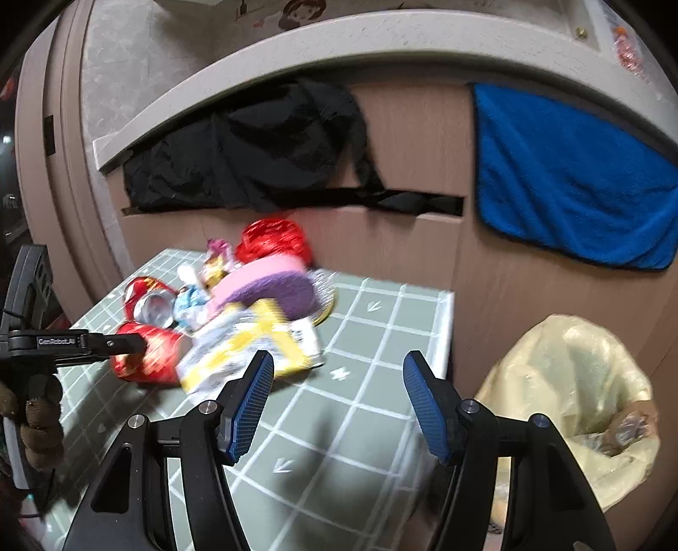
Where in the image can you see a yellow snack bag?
(250, 348)

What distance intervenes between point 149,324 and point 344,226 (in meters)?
0.28

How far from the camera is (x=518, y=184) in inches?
8.04

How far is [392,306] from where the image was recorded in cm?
29.6

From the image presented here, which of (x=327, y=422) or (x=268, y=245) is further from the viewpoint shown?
(x=268, y=245)

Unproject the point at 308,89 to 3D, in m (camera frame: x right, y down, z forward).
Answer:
(-0.032, -0.218, 0.226)

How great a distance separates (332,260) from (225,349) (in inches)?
8.14

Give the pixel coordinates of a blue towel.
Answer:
(573, 170)

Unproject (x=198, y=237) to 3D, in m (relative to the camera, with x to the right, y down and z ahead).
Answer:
(-0.284, -0.100, 0.470)

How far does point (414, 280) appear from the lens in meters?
0.33

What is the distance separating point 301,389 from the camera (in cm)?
21.8

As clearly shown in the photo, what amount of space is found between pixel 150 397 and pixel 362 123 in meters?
0.36

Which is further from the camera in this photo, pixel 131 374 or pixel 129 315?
pixel 129 315

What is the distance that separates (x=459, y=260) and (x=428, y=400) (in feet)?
0.81

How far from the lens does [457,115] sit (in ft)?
0.67

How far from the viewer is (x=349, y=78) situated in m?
0.22

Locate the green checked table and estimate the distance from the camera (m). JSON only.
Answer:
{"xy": [359, 423], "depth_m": 0.185}

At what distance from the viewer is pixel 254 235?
1.136 ft

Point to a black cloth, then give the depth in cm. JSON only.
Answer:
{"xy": [254, 149], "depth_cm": 31.0}

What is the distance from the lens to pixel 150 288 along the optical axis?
1.012 feet

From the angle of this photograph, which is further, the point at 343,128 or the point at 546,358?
the point at 343,128
